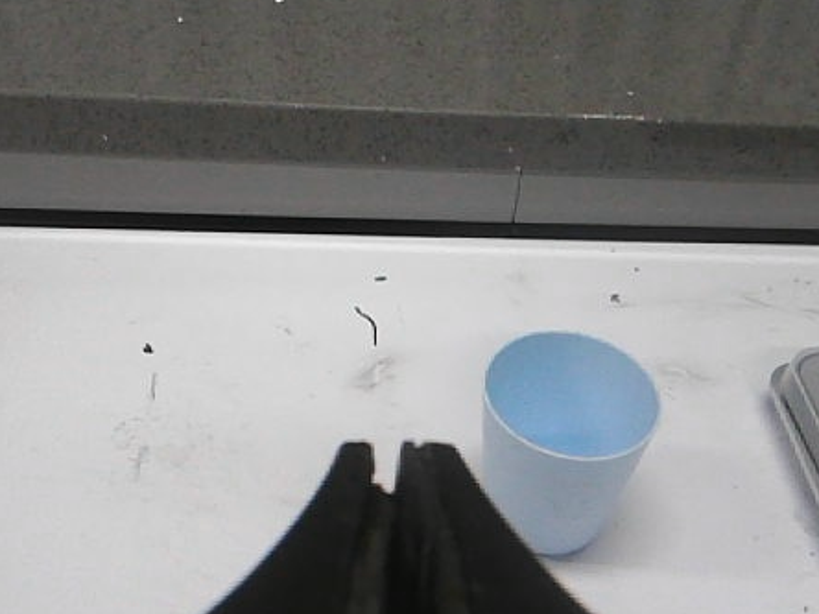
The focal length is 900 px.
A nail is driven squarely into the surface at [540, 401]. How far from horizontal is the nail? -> 8°
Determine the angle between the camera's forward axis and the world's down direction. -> 50°
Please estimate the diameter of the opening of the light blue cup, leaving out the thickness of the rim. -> 72 millimeters
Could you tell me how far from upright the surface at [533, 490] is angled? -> 7°
